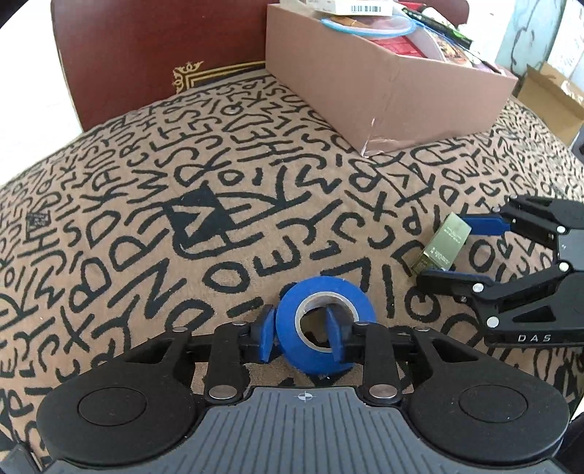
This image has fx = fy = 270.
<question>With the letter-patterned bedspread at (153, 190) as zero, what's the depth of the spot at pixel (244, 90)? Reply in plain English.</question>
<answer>The spot at pixel (244, 90) sits 11.0 cm further back.</answer>
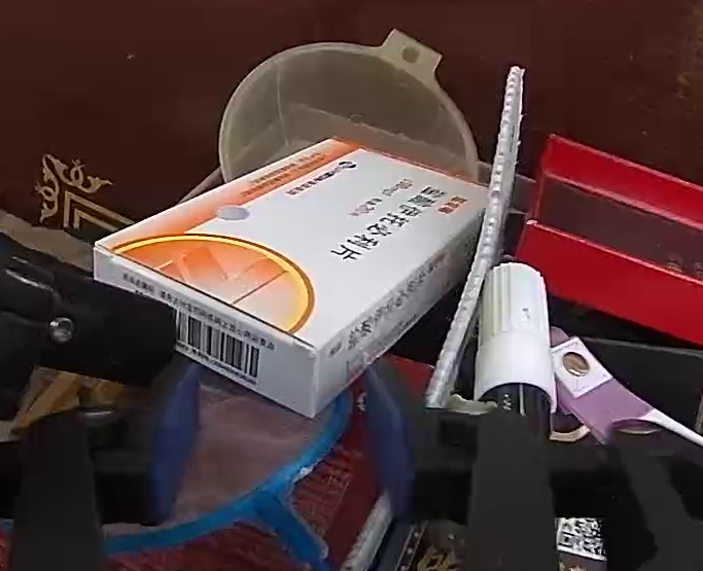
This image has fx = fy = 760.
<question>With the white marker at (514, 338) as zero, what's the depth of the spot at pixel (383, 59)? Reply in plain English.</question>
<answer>The spot at pixel (383, 59) sits 9.9 cm further back.</answer>
